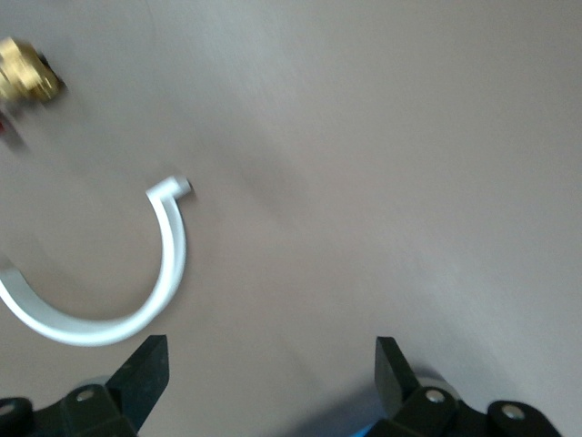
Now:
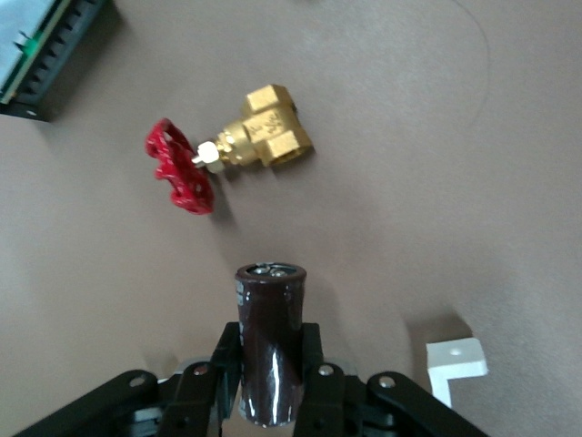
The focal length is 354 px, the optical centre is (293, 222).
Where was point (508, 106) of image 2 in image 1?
[167, 32]
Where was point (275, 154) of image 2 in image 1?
[27, 87]
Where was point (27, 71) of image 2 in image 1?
out of view
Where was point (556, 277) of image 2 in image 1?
[221, 128]
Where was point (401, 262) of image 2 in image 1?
[137, 143]
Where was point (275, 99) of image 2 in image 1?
[15, 47]
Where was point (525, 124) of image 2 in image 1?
[179, 41]
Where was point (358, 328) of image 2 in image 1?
[124, 194]
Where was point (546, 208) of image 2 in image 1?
[204, 87]
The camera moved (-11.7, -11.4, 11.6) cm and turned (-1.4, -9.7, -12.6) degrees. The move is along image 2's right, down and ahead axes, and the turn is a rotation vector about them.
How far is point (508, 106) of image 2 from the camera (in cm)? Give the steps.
Same point in image 1: (167, 32)
Lens distortion: small
Corrected for the turn = (167, 32) rotated by (1.4, 9.7, 12.6) degrees = (273, 11)
Shift in x = 273 − 508 = -235 px
Pixels from centre = 273 − 293 = -20 px
Depth = (focal length × move right − pixels from centre × move ahead) / shift = (354 × (-11.7) − (-20) × 11.6) / (-235) = (-4141.8 − (-232)) / (-235) = -3909.8 / (-235) = 16.6 cm
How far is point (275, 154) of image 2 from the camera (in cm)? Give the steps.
Same point in image 1: (27, 87)
Lens distortion: small
Corrected for the turn = (27, 87) rotated by (1.4, 9.7, 12.6) degrees = (140, 46)
Shift in x = 140 − 275 = -135 px
Pixels from centre = 140 − 293 = -153 px
Depth = (focal length × move right − pixels from centre × move ahead) / shift = (354 × (-11.7) − (-153) × 11.6) / (-135) = (-4141.8 − (-1774.8)) / (-135) = -2367 / (-135) = 17.5 cm
